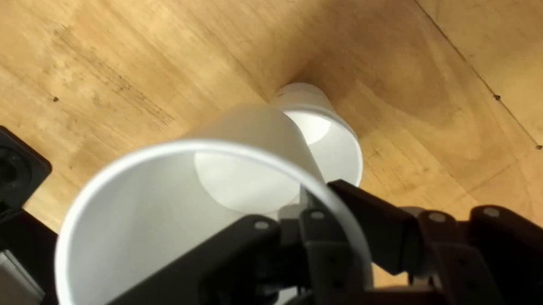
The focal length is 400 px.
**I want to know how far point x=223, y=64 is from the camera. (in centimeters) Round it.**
~37 cm

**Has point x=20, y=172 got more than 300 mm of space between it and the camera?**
yep

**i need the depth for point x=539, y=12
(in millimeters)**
~336 mm

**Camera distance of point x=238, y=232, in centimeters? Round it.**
~12 cm

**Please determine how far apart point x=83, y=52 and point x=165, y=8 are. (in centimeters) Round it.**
~9 cm

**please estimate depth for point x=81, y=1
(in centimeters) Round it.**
~35 cm

